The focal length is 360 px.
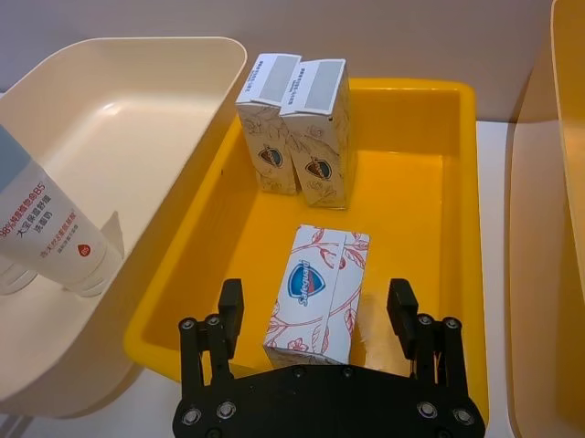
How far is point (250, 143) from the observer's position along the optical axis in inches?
10.80

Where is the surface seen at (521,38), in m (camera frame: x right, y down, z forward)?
(0.178, -0.142, 0.279)

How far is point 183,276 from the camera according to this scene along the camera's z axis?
0.225m

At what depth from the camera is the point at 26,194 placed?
228 mm

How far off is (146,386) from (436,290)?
21.2 cm

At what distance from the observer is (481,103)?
13.01 inches

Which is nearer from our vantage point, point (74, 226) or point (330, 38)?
point (74, 226)

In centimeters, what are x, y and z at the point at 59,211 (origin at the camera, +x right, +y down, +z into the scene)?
(-16.4, -0.5, 24.9)

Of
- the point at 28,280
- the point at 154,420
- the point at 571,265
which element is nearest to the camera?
the point at 571,265

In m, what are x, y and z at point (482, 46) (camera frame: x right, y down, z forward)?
(0.155, -0.142, 0.292)

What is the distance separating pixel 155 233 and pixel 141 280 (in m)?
0.031

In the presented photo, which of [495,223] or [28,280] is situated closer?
[495,223]

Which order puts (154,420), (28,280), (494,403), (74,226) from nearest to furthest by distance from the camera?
(494,403) < (154,420) < (74,226) < (28,280)

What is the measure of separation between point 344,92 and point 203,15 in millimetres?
188

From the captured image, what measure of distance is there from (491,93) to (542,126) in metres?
0.134

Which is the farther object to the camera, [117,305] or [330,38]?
[330,38]

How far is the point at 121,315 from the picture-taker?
215 mm

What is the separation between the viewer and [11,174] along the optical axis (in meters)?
0.220

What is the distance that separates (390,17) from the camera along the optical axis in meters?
0.296

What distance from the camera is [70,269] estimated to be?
0.262 m

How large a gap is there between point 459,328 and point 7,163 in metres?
0.265

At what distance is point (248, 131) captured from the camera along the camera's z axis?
26.5cm

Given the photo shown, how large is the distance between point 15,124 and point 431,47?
41.8cm
